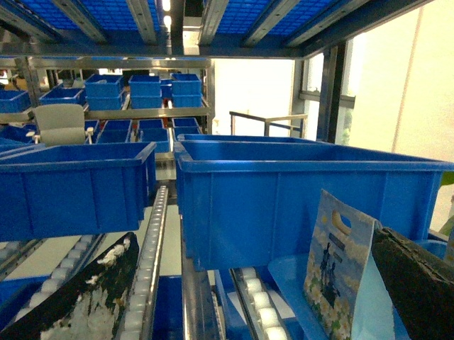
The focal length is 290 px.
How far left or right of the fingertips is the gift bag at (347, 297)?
Right: 108 mm.
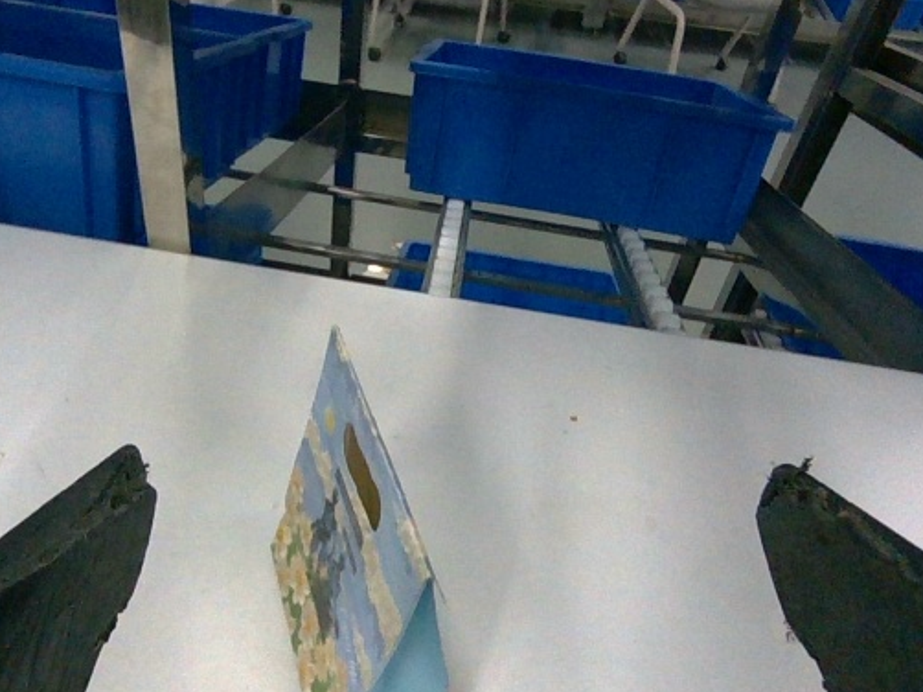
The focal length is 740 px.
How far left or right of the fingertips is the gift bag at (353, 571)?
Left: 25 mm.
